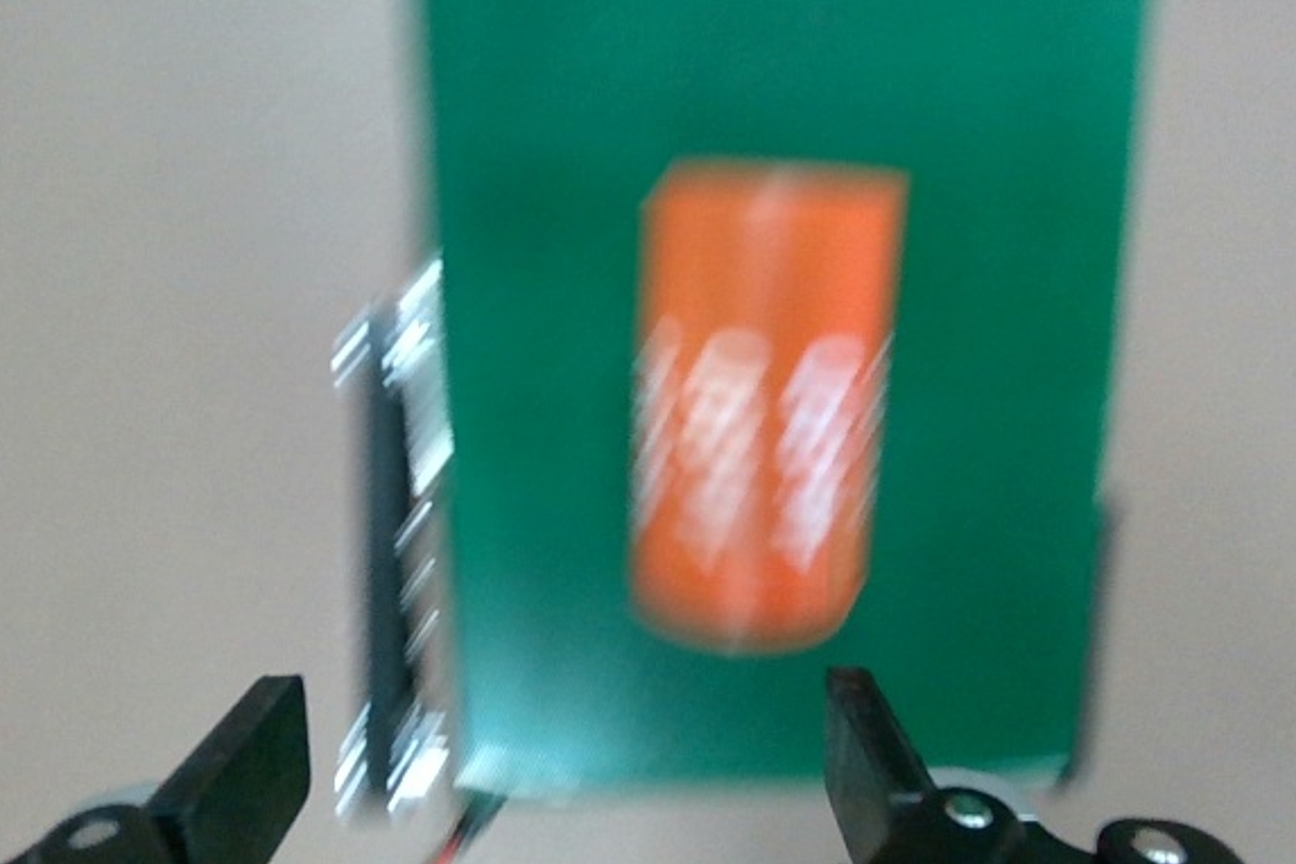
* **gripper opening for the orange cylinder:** 5.4cm.
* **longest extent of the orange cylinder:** 11.1cm.
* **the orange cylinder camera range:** 17.2cm.
